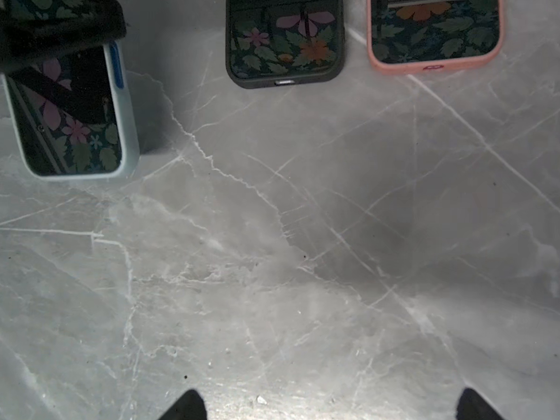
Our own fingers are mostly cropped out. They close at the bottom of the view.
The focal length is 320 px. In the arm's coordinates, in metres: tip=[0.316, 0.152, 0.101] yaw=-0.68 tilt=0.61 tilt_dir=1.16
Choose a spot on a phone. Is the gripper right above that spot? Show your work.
Phone: at (285, 4)
Where the gripper would land: (351, 337)
Gap right in the picture ≈ -0.036 m
Gap up in the picture ≈ 0.187 m
Picture right, in the arm's axes = (cos(yaw), sin(yaw)) = (cos(-0.68), sin(-0.68)) = (0.778, -0.629)
Picture up, in the arm's axes = (-sin(yaw), cos(yaw)) = (0.629, 0.778)
Move = gap right × picture right + gap up × picture up = -0.036 × (0.778, -0.629) + 0.187 × (0.629, 0.778) = (0.090, 0.168) m
New position = tip + move = (0.316, 0.152) + (0.090, 0.168) = (0.406, 0.320) m
Distance to move = √(0.090² + 0.168²) = 0.191 m
Lined up (within 0.02 m)? 0.191 ≥ 0.02, so no
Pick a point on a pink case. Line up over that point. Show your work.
Pink case: at (468, 62)
Where the gripper would land: (351, 337)
Gap right in the picture ≈ 0.068 m
Gap up in the picture ≈ 0.142 m
Picture right, in the arm's axes = (cos(yaw), sin(yaw)) = (cos(-0.68), sin(-0.68)) = (0.778, -0.629)
Picture up, in the arm's axes = (-sin(yaw), cos(yaw)) = (0.629, 0.778)
Move = gap right × picture right + gap up × picture up = 0.068 × (0.778, -0.629) + 0.142 × (0.629, 0.778) = (0.142, 0.068) m
New position = tip + move = (0.316, 0.152) + (0.142, 0.068) = (0.458, 0.220) m
Distance to move = √(0.142² + 0.068²) = 0.157 m
Lined up already (within 0.02 m)? 0.157 ≥ 0.02, so no
